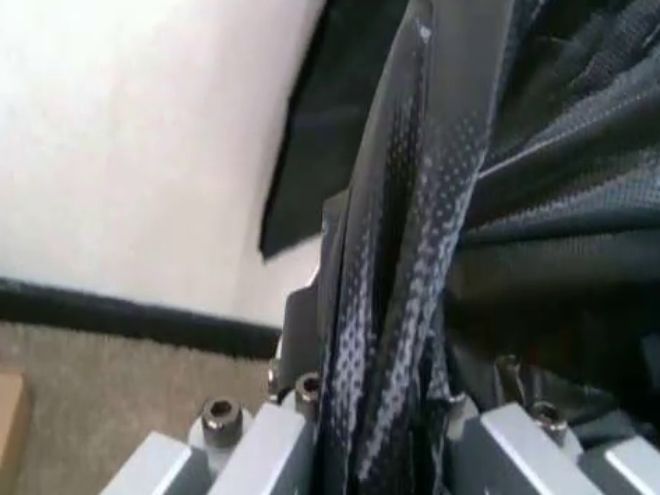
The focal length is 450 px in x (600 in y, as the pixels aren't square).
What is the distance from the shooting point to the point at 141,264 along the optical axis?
470mm

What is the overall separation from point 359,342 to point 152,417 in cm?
47.9

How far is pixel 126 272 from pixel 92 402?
0.117 m

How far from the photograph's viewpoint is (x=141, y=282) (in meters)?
0.488

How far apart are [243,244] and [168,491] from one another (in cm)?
41.3

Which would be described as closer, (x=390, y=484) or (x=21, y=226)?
(x=390, y=484)

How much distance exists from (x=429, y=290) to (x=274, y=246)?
0.313 metres

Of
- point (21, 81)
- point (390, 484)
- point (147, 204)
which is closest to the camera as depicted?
point (390, 484)

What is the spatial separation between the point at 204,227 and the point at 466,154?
0.397 meters

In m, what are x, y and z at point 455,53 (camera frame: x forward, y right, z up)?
(0.094, 0.025, 0.029)

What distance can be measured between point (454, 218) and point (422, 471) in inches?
1.48

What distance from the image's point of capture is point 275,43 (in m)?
0.355

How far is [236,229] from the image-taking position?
0.463 meters

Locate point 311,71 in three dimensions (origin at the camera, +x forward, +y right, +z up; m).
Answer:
(0.304, -0.012, 0.087)

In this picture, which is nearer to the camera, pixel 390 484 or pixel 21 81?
pixel 390 484

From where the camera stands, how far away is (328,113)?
0.325 metres

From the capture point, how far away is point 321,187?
369mm

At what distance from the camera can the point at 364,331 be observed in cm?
8.9

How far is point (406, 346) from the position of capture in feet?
0.276

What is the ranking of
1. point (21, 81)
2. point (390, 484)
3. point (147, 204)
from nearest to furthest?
1. point (390, 484)
2. point (21, 81)
3. point (147, 204)

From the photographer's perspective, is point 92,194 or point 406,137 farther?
point 92,194

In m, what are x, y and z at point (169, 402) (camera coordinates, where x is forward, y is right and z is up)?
(0.518, -0.189, -0.137)

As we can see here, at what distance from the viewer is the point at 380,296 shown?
90 millimetres
